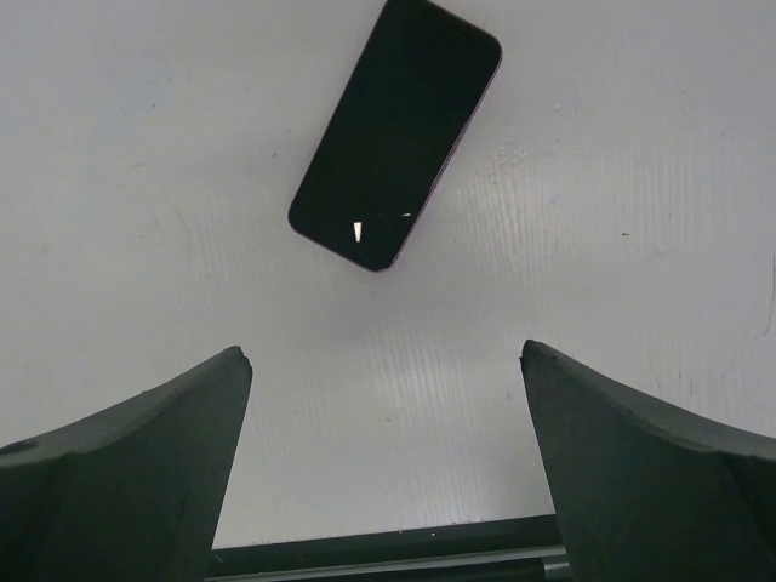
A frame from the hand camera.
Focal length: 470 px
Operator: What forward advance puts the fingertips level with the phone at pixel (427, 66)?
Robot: It's 18 cm.
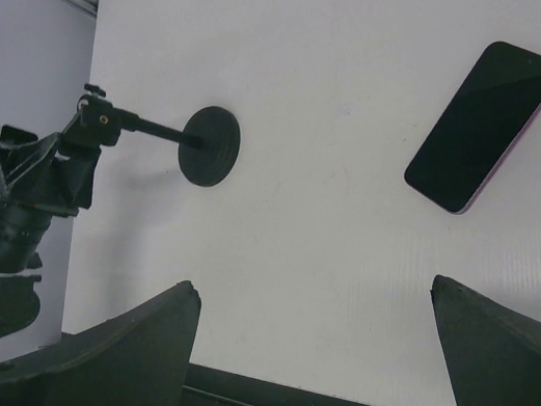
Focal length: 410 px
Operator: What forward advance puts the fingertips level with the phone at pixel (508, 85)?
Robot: It's 24 cm.
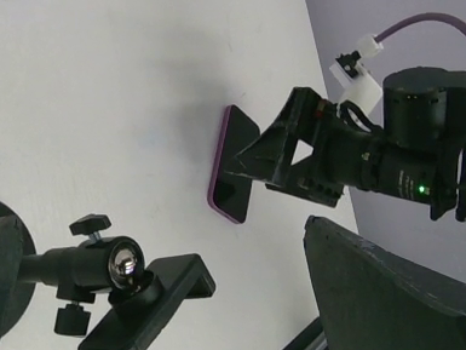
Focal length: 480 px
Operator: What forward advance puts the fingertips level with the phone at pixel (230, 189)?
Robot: It's 28 cm.
